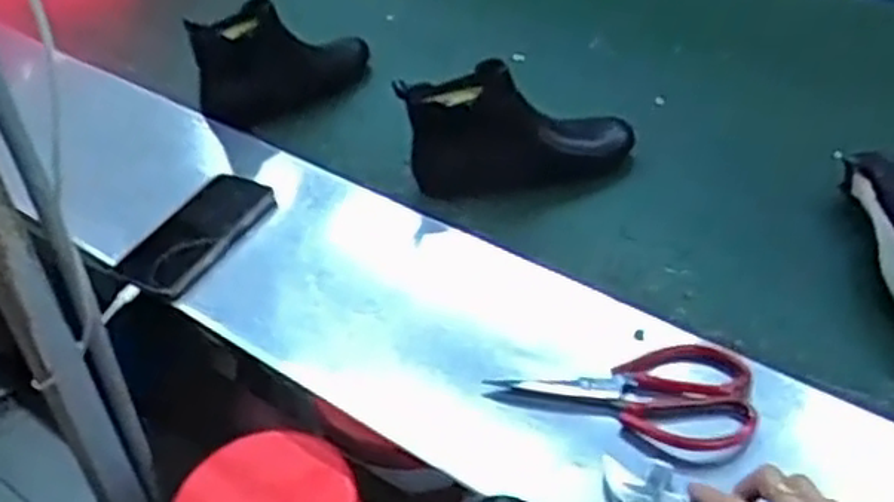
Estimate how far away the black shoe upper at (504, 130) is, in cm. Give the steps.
Edge pixels: (410, 162), (632, 127)
Actual span ≈ 23.5 cm
Apparent span = √((632 - 410)² + (162 - 127)²) = 225 px
Focal length ≈ 900 px
Distance = focal length × actual span / apparent span = 900 × 23.5 / 225 = 94.0 cm
